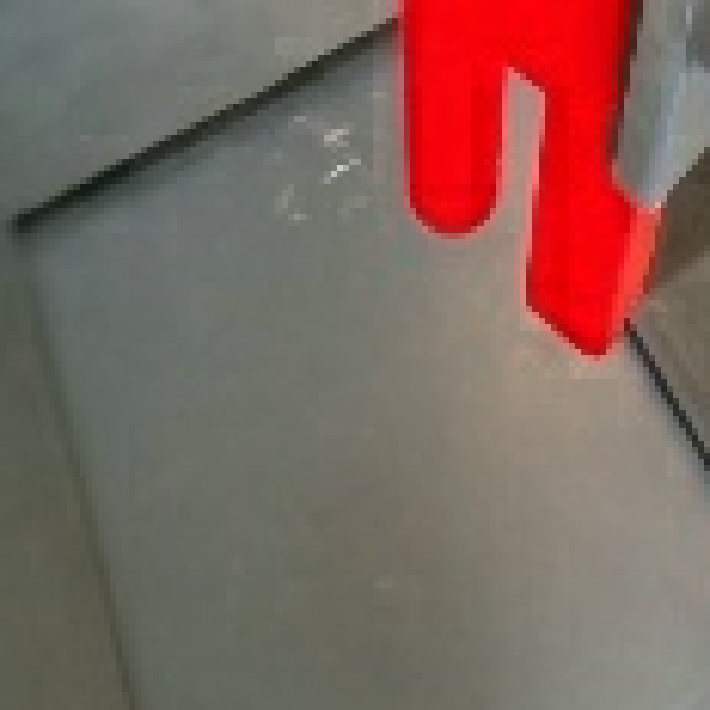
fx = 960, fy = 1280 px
closest between pixel (639, 82) and pixel (272, 517): pixel (639, 82)
farther one between pixel (82, 290) and pixel (541, 9): pixel (82, 290)
lens-to-pixel (468, 602) distance (cm): 34
